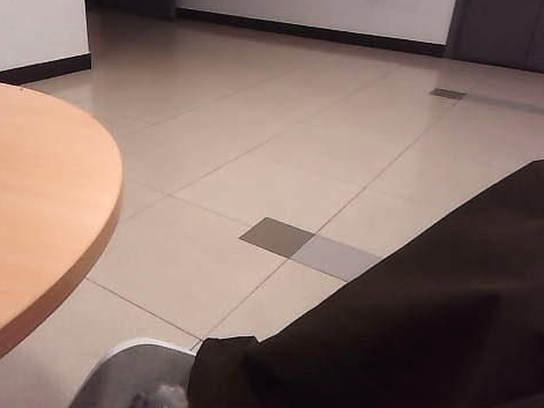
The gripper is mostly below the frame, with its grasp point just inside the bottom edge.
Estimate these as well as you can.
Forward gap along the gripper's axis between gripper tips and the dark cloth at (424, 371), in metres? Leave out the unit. 0.220
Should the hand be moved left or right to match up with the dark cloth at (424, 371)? right
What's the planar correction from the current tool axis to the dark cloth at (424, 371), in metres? 0.180 right / 0.248 down
